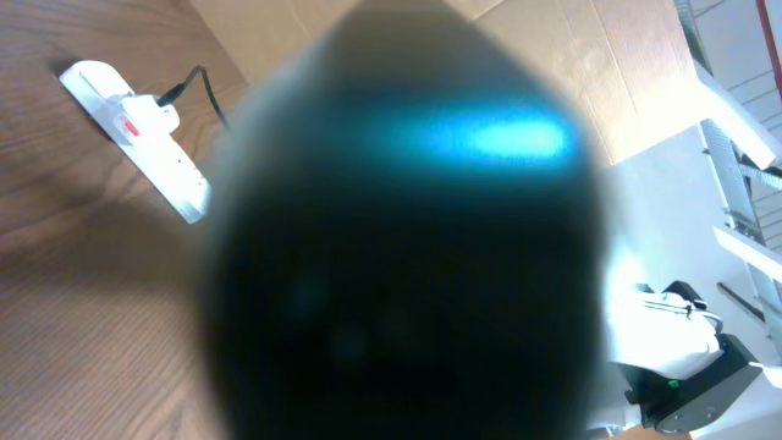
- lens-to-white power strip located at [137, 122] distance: 16.6 inches.
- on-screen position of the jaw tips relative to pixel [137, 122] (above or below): Below.
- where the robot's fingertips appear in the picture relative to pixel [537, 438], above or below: Above.
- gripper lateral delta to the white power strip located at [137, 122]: Left: 10.9 inches.
